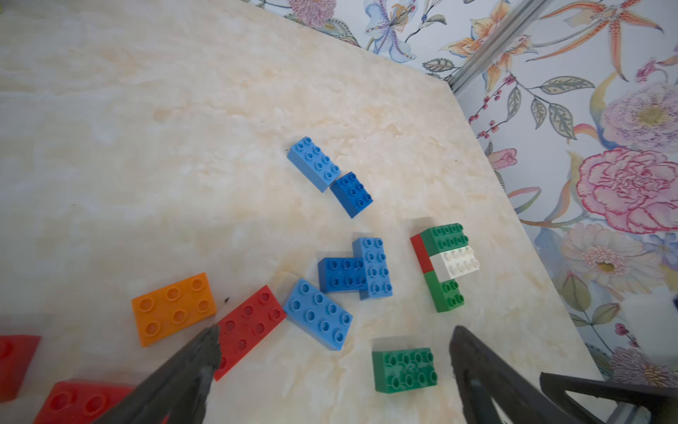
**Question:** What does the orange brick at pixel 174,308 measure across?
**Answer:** Something like 31 millimetres.

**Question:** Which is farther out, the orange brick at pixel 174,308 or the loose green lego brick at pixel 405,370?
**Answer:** The loose green lego brick is farther.

